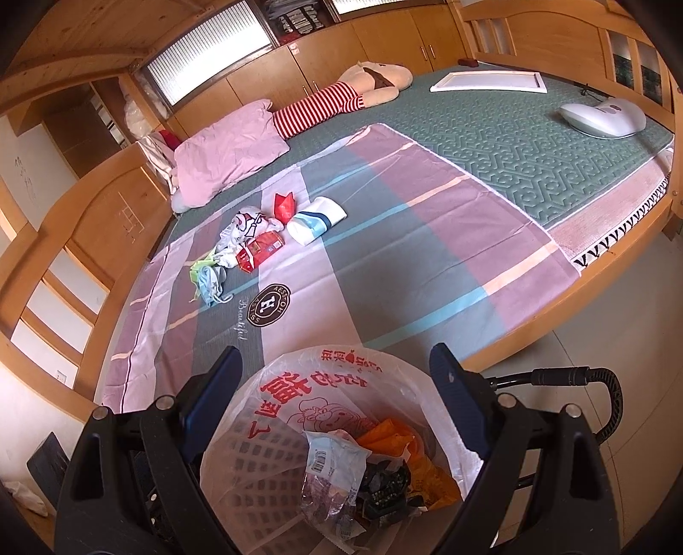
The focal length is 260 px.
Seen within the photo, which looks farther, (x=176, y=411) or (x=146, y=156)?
(x=146, y=156)

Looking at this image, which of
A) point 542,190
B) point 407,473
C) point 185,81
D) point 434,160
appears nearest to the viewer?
point 407,473

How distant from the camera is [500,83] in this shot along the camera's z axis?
0.692 metres

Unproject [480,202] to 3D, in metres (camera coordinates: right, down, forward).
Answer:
(0.219, -0.115, 0.350)

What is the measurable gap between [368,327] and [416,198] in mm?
244

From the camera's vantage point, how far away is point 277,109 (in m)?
1.249

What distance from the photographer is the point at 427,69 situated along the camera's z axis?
116.7 centimetres

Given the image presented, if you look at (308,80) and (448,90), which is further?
(308,80)

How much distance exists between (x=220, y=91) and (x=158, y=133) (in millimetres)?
425

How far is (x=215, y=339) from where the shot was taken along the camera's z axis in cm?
39.7

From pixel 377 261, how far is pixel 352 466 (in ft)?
0.853

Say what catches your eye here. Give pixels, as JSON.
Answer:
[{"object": "wooden bed", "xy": [568, 286]}]

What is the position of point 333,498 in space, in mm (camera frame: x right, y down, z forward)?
(-5, 230, 202)

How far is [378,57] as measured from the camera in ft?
3.630

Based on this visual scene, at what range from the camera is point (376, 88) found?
3.070 ft

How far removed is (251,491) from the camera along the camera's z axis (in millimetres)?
218

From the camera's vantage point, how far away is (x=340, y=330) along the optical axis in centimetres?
31.5

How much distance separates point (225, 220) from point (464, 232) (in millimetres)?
651
